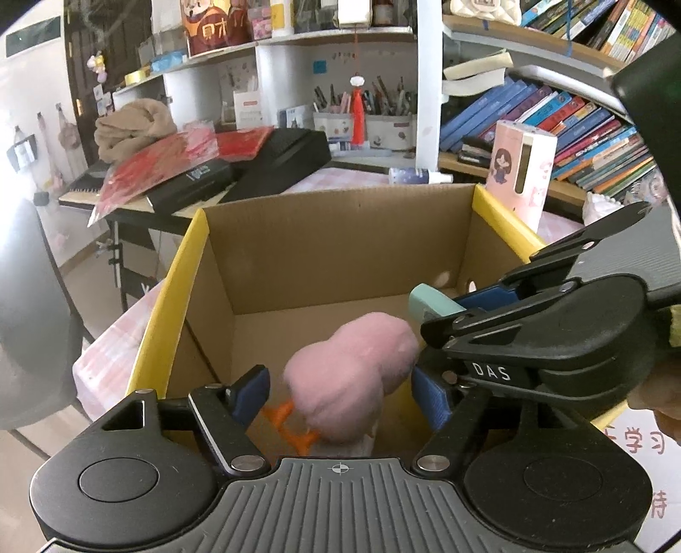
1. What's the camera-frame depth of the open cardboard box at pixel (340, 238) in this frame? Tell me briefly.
Roughly 26.3 cm.
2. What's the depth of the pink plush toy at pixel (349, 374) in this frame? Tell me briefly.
Roughly 11.6 cm.
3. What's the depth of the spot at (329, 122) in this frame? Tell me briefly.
Roughly 72.8 cm.
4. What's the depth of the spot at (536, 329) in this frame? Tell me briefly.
Roughly 8.9 cm.
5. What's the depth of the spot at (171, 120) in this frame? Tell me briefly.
Roughly 78.2 cm.
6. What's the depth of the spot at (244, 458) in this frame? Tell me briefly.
Roughly 6.1 cm.
